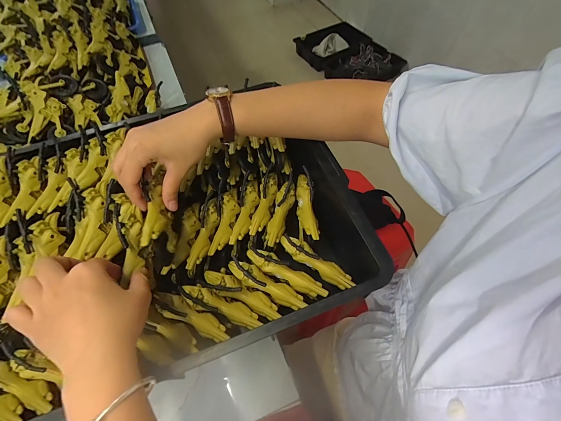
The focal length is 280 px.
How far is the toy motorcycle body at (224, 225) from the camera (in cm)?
37.6
